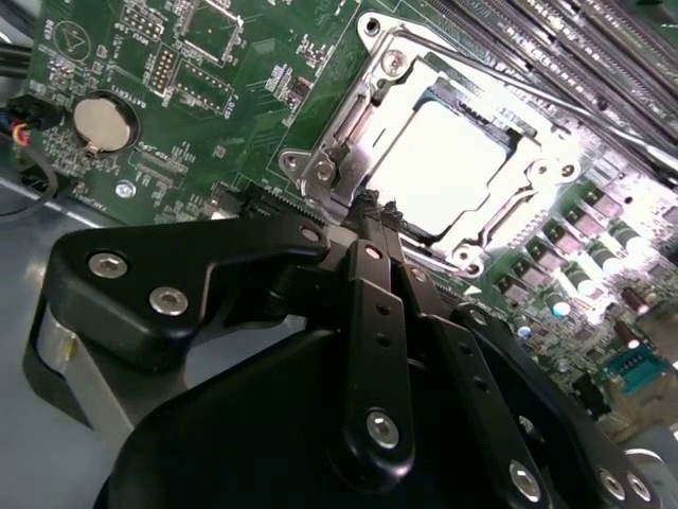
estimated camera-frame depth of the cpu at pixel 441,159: 0.156 m
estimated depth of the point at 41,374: 0.079 m
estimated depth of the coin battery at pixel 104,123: 0.152 m
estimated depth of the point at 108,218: 0.179 m
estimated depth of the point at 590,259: 0.186 m
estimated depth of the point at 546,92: 0.149 m
